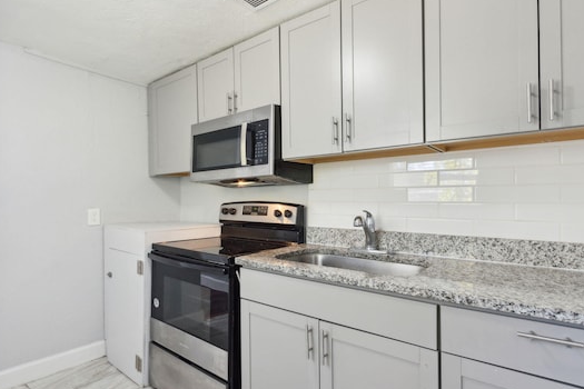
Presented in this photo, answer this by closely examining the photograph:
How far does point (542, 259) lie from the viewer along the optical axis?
1412 mm

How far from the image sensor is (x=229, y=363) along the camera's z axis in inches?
64.0

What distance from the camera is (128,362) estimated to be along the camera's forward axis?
7.27 feet

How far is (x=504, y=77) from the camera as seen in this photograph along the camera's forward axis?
1.25 m

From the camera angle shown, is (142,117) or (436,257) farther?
(142,117)

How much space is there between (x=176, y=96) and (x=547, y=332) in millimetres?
2583

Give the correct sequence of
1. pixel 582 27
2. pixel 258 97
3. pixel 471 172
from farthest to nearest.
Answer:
pixel 258 97 → pixel 471 172 → pixel 582 27

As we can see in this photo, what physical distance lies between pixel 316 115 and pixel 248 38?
773mm

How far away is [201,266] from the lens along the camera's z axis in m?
1.75

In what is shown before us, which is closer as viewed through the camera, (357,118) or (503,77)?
(503,77)

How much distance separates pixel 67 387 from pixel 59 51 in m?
2.22

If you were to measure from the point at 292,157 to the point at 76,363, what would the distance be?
2.17 m

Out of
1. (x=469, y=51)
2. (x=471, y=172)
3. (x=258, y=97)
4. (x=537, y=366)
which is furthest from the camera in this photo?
(x=258, y=97)

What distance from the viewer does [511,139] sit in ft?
4.57

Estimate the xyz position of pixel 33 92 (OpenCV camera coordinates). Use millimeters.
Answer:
(-1769, -697, 2234)

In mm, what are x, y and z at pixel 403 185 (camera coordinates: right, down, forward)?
(599, -51, 1796)

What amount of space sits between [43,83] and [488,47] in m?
2.69

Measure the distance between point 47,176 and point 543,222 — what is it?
292 centimetres

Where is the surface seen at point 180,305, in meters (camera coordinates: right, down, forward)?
(-0.65, 0.64, 1.91)

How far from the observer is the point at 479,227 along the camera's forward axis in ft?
5.14

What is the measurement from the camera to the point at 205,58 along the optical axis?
7.73 ft

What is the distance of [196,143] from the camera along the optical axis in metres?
2.34

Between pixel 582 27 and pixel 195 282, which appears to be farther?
pixel 195 282
